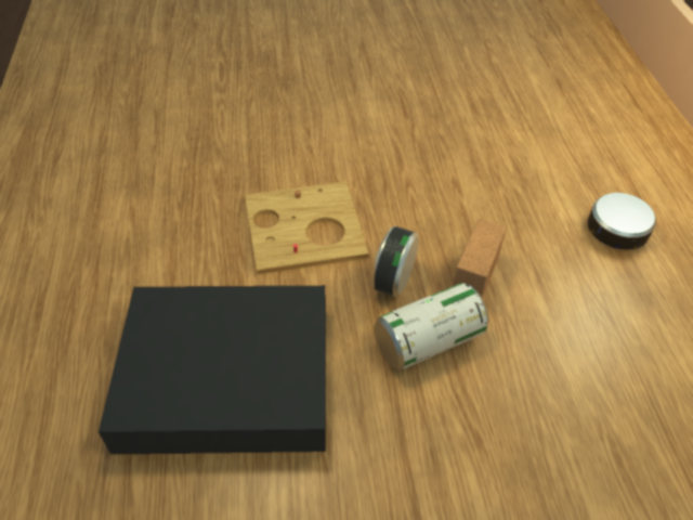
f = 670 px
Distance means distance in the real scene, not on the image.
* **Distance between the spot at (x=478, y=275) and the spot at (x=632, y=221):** 260 mm
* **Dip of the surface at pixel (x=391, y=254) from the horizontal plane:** 31°
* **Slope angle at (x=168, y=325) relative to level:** 0°
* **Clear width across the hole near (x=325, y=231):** 54 mm
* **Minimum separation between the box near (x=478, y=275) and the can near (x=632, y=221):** 143 mm
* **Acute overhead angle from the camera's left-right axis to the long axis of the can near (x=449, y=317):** 27°
